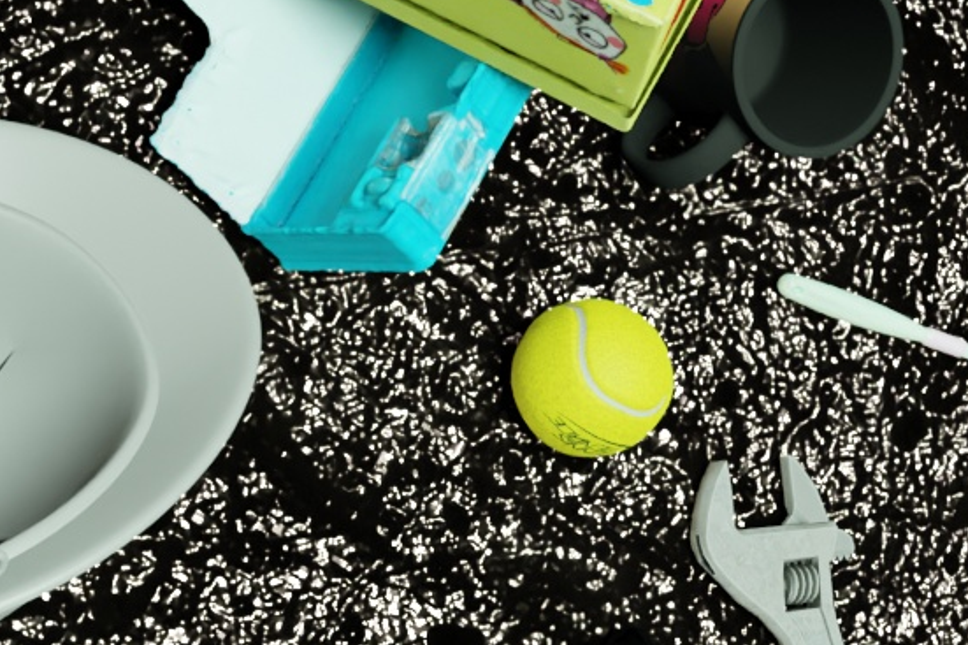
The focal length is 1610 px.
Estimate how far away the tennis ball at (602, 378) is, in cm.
66.7
